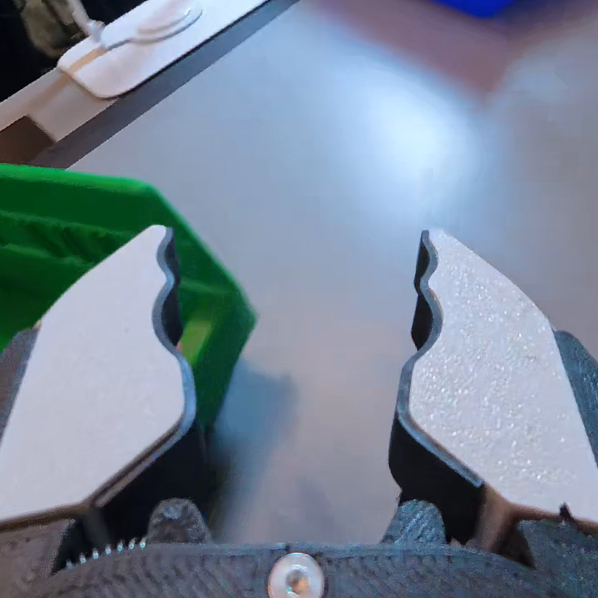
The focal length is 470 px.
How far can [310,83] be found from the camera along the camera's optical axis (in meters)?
0.346

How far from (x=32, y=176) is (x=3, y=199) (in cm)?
3.6

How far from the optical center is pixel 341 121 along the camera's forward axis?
12.20 inches

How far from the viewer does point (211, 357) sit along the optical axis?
18.4 cm

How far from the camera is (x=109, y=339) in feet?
0.288

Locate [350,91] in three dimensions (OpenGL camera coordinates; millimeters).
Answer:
(37, 151, -326)

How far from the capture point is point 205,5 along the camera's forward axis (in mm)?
471

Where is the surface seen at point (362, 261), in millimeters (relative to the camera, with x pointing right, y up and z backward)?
(33, 22, -243)

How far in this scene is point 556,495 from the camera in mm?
65

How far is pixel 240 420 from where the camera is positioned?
0.215 m

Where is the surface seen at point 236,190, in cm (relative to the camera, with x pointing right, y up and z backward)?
(-4.1, 7.3, -30.2)

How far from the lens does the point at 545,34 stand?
0.985ft

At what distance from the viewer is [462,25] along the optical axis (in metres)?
0.332
